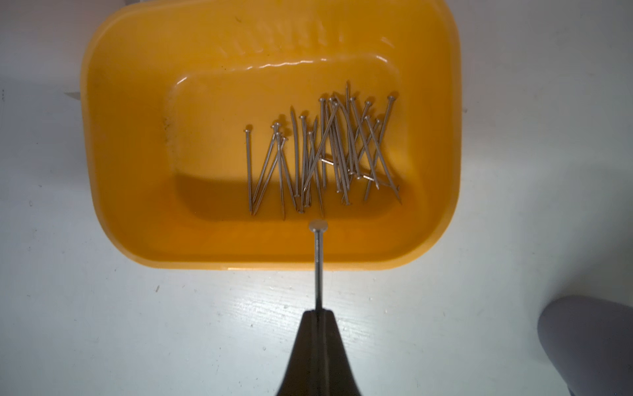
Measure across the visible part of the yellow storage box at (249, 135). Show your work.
Real size: about 24.1 cm
Edge pixels: (84, 135), (461, 135)
Apparent size = 461 - 84 = 377 px
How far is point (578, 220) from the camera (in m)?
0.180
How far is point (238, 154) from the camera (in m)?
0.207
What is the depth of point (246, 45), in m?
0.173
